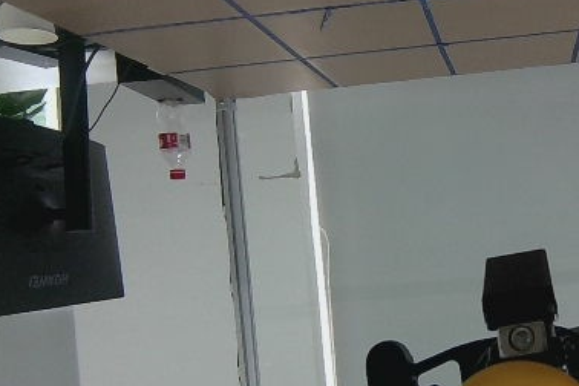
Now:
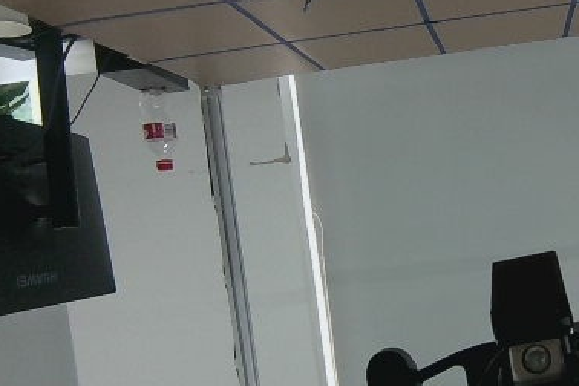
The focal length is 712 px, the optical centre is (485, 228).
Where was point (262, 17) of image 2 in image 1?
[280, 34]
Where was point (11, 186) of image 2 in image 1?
[29, 188]
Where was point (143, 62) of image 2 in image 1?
[161, 73]
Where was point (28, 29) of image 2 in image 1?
[54, 37]
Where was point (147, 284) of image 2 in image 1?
[154, 292]
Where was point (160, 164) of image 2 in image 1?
[173, 173]
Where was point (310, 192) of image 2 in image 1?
[318, 206]
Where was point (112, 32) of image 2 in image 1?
[134, 43]
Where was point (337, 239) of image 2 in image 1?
[343, 254]
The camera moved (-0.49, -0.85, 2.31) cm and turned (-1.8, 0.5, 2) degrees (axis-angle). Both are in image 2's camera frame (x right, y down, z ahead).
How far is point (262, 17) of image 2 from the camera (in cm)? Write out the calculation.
In image 1: (280, 34)
Lens distortion: small
With the camera's turn undone = (280, 34) rotated by (1.8, -0.5, -2) degrees = (264, 17)
Disparity in x = 264 - 262 = 2 px, too small to triangulate
Estimated depth: about 101.8 cm
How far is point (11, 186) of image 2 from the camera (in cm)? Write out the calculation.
In image 1: (29, 188)
Lens distortion: small
With the camera's turn undone = (29, 188) rotated by (1.8, -0.5, -2) degrees = (18, 181)
Disparity in x = 18 - 11 = 7 px, too small to triangulate
Estimated depth: about 111.9 cm
